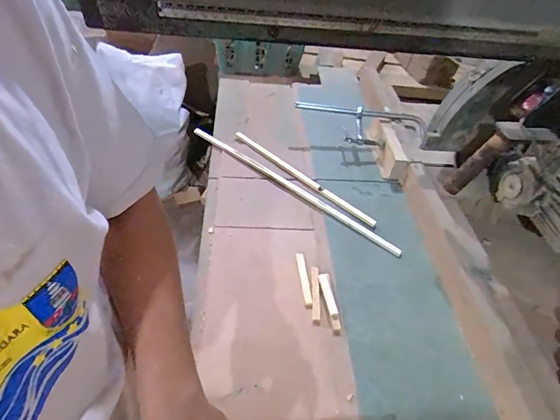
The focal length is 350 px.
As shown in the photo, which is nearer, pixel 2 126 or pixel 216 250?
pixel 2 126

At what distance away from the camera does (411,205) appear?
0.78 metres

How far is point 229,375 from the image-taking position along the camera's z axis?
1.736ft

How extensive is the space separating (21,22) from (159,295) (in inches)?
11.05

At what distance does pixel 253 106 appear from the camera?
1055mm

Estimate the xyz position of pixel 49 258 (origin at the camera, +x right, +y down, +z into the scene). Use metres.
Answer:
(-0.140, 0.029, 0.211)

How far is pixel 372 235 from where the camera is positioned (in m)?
0.73

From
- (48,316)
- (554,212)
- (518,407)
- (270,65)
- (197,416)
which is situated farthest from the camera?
(270,65)

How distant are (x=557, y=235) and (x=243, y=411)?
61.5cm

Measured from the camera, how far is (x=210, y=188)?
2.598 feet

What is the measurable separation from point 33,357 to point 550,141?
0.70m

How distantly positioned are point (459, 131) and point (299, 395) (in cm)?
58.3

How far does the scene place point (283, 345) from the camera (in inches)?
21.91

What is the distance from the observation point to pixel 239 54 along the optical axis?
1423mm

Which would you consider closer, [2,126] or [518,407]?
[2,126]

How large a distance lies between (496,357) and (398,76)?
4.283ft

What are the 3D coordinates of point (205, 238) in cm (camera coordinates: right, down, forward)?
(-15.1, 5.8, 70.8)

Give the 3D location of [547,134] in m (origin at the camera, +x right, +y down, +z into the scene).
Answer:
(0.411, -0.117, 0.536)

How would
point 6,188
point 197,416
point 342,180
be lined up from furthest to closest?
point 342,180 > point 197,416 > point 6,188

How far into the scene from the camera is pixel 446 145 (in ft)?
2.41

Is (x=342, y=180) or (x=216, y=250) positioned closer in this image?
(x=216, y=250)

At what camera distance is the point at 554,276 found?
0.66 meters

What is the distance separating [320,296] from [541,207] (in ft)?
1.41
